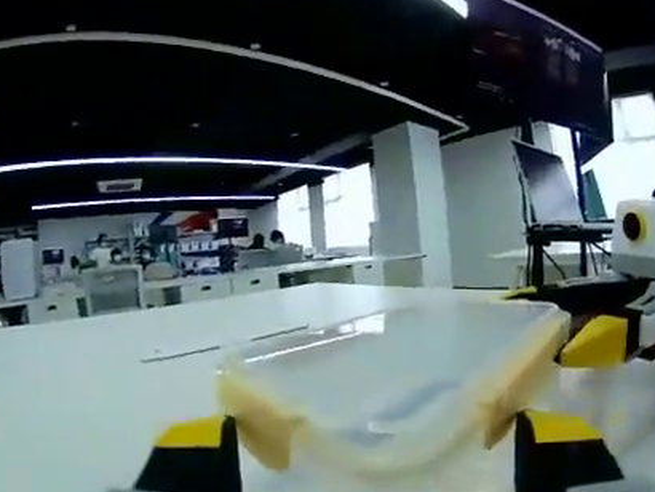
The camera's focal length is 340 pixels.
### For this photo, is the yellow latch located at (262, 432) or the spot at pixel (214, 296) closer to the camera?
The yellow latch located at (262, 432)

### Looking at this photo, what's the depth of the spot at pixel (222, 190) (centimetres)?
607.3 cm

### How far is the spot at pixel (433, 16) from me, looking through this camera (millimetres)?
2516 mm

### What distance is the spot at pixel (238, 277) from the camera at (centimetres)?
259.3 cm

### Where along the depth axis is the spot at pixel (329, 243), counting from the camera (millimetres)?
5825 mm

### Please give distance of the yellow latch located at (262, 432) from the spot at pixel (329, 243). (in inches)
225.2 in

